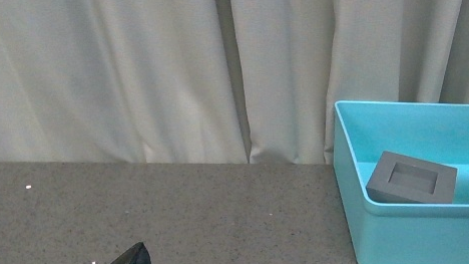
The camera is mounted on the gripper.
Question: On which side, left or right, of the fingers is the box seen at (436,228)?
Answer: The answer is right.

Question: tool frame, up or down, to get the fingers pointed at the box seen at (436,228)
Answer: It's down.

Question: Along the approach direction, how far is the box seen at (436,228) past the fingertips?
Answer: About 24.4 cm.

